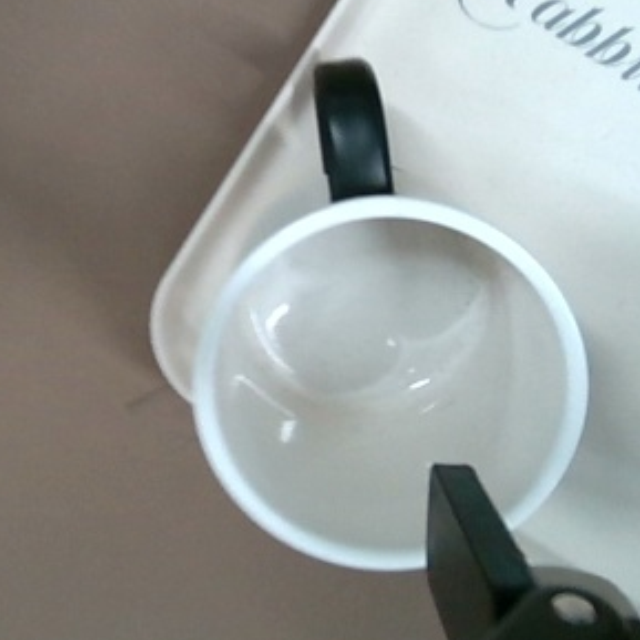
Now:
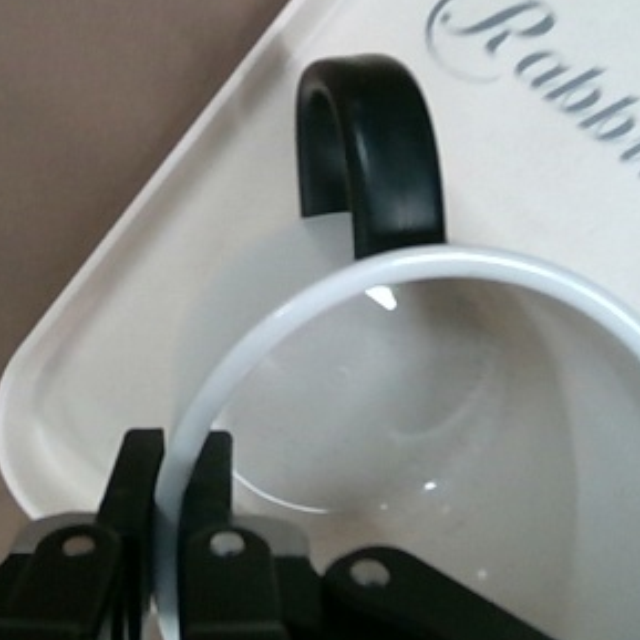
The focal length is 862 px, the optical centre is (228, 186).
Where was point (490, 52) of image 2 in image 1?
[510, 4]
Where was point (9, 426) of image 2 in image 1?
[165, 334]
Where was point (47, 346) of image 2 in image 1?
[187, 271]
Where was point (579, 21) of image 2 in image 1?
out of view
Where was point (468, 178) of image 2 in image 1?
[501, 106]
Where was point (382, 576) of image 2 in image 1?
on the gripper
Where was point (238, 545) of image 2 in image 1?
on the gripper
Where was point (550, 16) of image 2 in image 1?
out of view
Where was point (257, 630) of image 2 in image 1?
on the gripper
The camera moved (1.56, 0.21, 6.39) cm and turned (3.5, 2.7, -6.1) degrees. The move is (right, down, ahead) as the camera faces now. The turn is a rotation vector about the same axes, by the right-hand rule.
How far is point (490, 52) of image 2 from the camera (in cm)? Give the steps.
Same point in image 1: (510, 4)
Lens distortion: small
Without the rotation = (510, 4) rotated by (-3.5, -2.7, 6.1) degrees = (478, 88)
Shift in y = 88 - 52 = 36 px
Pixels from centre = 88 - 186 = -98 px
Depth = (focal length × move down - pixels from centre × move ahead) / shift = (862 × 0.21 - (-98) × 6.39) / 36 = (181.02 - (-626.22)) / 36 = 807.24 / 36 = 22.4 cm
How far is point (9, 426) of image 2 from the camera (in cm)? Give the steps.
Same point in image 1: (165, 334)
Lens distortion: small
Without the rotation = (165, 334) rotated by (-3.5, -2.7, 6.1) degrees = (105, 380)
Shift in x = 105 - 9 = 96 px
Pixels from centre = 105 - 228 = -123 px
Depth = (focal length × move right - pixels from centre × move ahead) / shift = (862 × 1.56 - (-123) × 6.39) / 96 = (1344.72 - (-785.97)) / 96 = 2130.69 / 96 = 22.2 cm
